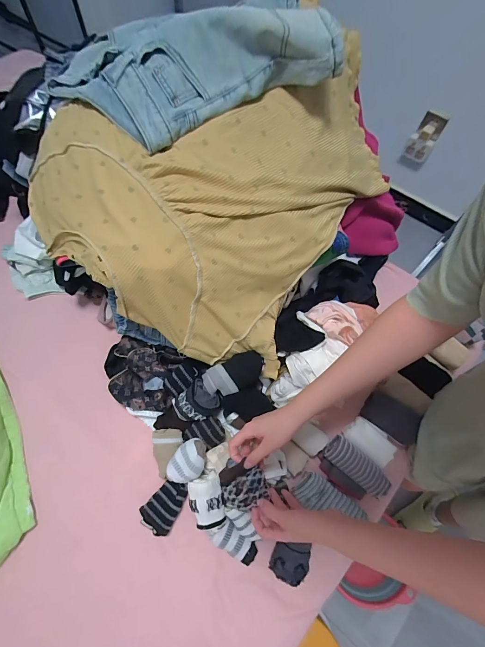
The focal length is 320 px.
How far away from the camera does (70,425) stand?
2.210 ft

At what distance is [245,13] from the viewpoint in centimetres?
50.5

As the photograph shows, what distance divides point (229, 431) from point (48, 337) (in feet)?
1.604

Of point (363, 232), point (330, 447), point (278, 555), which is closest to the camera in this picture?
point (278, 555)

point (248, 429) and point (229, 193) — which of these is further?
point (229, 193)

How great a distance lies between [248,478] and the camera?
1.480 feet

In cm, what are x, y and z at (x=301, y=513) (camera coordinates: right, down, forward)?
(7.5, 25.1, 39.2)

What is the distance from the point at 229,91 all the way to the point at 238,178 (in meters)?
0.124

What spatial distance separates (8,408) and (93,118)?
572 mm

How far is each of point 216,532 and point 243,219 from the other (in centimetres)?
52.9

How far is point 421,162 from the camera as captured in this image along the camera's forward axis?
4.894 feet

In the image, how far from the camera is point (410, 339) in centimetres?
40.6

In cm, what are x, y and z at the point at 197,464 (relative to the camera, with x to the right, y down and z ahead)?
(-7.9, 24.1, 50.0)

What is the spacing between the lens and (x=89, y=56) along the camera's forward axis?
0.612 meters

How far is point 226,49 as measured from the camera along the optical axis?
1.639 feet

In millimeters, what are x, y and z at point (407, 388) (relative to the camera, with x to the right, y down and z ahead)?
(322, 139, 651)

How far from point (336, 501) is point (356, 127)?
0.709 m

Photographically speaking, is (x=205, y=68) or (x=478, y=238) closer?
(x=478, y=238)

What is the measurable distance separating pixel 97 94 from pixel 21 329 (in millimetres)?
515

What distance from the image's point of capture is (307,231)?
577 mm

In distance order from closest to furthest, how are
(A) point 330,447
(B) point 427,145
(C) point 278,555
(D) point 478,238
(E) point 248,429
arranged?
(D) point 478,238 → (E) point 248,429 → (C) point 278,555 → (A) point 330,447 → (B) point 427,145

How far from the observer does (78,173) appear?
1.687 ft

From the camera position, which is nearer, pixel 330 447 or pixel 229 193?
pixel 229 193
